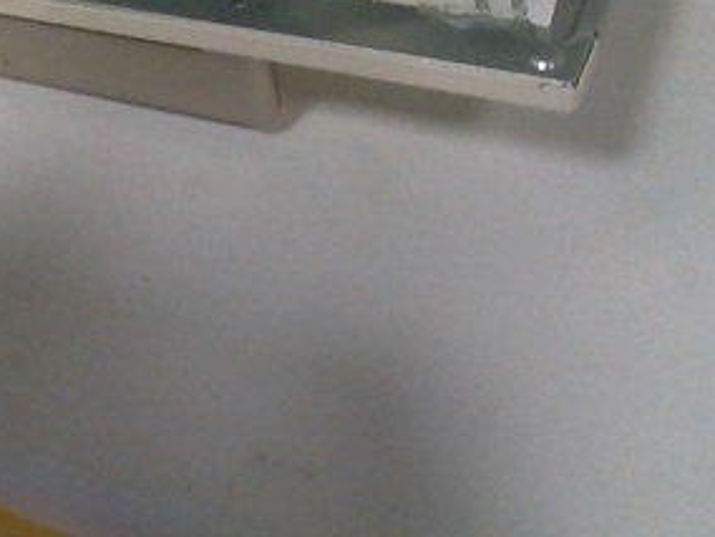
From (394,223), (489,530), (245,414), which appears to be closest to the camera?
(489,530)

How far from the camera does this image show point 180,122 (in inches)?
11.06

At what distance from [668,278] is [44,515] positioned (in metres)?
0.150

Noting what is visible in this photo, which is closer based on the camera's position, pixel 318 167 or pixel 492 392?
pixel 492 392

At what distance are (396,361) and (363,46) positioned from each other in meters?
0.071

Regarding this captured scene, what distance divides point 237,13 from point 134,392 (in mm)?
93

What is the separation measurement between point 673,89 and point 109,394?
16.2cm

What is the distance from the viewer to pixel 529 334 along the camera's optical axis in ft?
0.755

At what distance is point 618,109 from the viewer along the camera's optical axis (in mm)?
263

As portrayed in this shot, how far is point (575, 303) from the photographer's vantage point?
23.3 centimetres

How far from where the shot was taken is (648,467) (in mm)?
210

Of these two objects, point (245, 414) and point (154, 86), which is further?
point (154, 86)

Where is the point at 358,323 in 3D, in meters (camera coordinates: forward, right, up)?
(0.237, 0.000, -0.013)

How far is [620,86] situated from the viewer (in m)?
0.266

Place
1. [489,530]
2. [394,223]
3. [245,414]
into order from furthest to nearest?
[394,223] → [245,414] → [489,530]

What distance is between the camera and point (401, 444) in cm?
21.9

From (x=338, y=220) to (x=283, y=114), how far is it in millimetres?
42

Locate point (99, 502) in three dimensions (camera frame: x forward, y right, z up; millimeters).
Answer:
(219, -57, -52)

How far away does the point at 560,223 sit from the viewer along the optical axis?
24.6 centimetres

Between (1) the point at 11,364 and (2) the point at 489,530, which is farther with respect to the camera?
(1) the point at 11,364

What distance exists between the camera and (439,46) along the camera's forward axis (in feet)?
0.720

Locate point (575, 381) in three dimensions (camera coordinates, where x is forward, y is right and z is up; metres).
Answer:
(0.223, 0.047, -0.024)

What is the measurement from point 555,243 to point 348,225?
5.0cm
